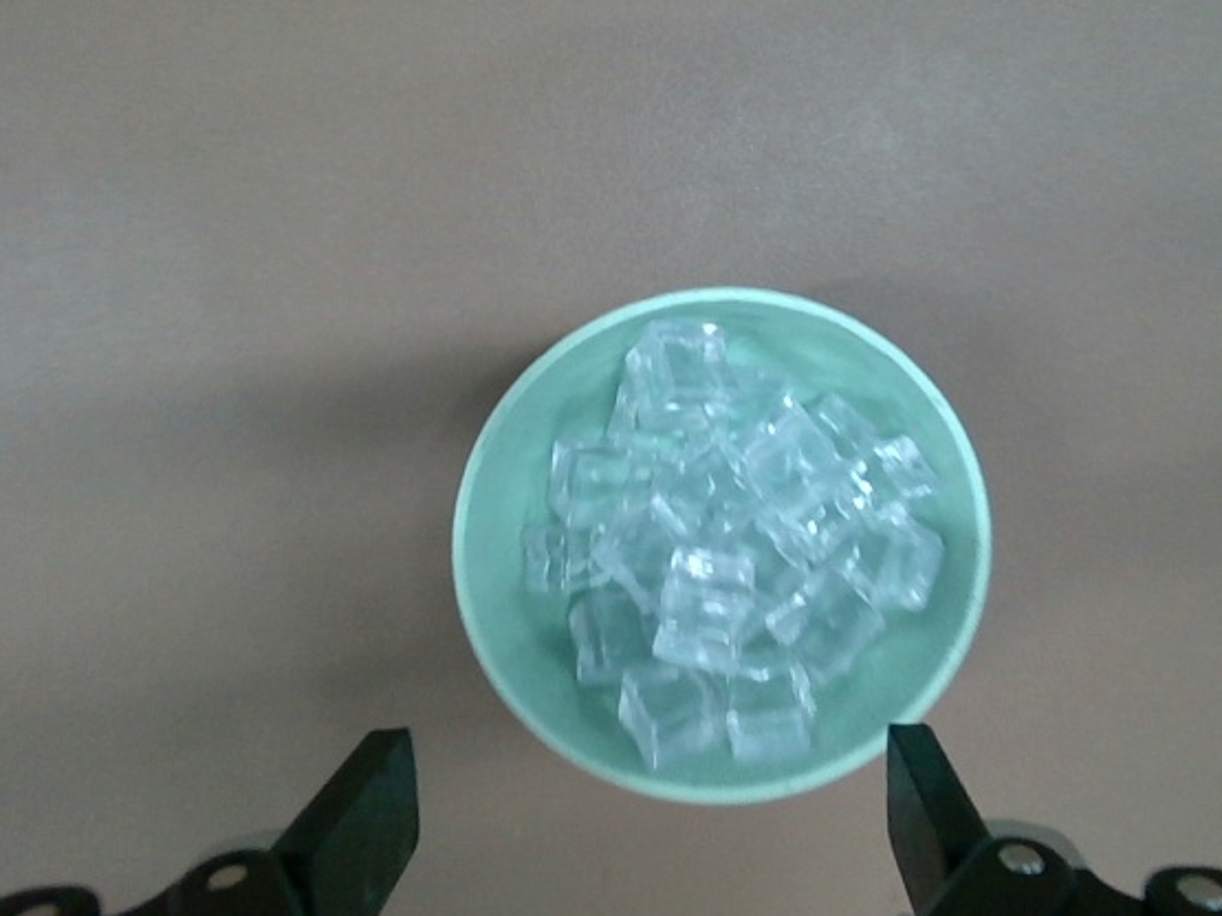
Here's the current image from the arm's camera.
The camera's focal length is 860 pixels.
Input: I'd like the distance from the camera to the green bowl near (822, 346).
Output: The green bowl near (822, 346) sits about 20.9 centimetres away.
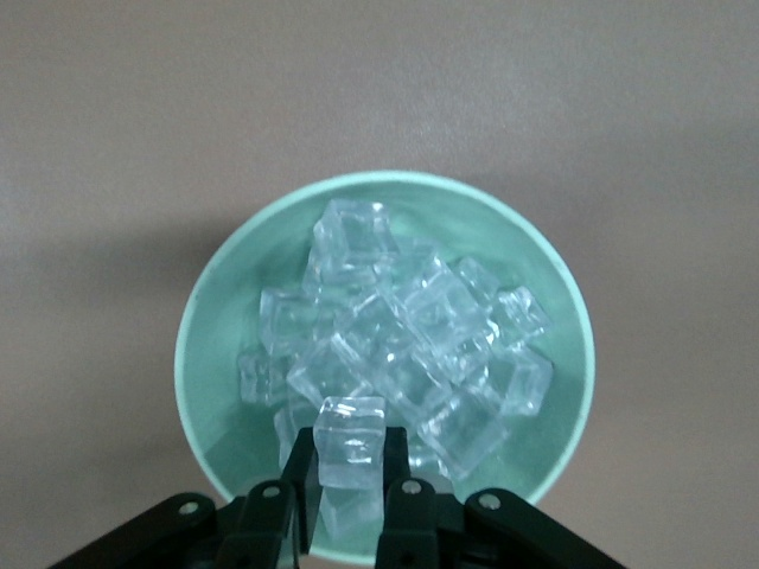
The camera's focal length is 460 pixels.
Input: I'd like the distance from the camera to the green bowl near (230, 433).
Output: The green bowl near (230, 433) sits about 16.2 centimetres away.
